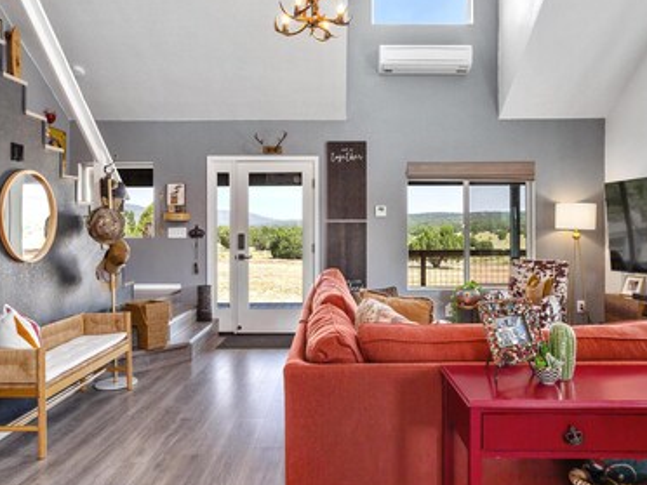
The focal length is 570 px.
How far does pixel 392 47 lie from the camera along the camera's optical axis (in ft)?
21.1

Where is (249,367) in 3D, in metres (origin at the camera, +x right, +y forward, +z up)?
(-0.68, 5.21, -1.15)

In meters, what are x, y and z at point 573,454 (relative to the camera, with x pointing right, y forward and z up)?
(0.71, 1.60, -0.60)

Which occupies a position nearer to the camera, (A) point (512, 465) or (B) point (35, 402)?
(A) point (512, 465)

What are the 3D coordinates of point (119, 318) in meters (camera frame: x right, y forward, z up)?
(-1.56, 4.36, -0.58)

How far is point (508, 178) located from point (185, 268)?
4.03 meters

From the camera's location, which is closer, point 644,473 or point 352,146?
point 644,473

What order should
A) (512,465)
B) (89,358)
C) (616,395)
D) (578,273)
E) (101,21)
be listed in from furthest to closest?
(578,273) > (101,21) > (89,358) > (512,465) > (616,395)

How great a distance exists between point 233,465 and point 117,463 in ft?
2.06

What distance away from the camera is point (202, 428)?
141 inches

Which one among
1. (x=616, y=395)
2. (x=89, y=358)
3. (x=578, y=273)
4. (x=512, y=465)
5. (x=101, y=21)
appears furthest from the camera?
(x=578, y=273)

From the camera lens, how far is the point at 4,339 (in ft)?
10.4

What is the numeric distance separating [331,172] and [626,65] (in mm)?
3386

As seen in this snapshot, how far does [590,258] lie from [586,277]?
0.24 metres

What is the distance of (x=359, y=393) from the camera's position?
2.06m

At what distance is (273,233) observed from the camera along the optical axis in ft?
22.7

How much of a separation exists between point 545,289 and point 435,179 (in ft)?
5.88

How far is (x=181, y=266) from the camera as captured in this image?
271 inches

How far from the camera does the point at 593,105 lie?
647 centimetres

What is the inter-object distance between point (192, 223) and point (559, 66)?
4.46 meters

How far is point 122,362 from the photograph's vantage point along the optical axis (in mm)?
4871

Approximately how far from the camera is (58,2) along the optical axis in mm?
5555

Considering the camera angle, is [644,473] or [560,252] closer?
[644,473]
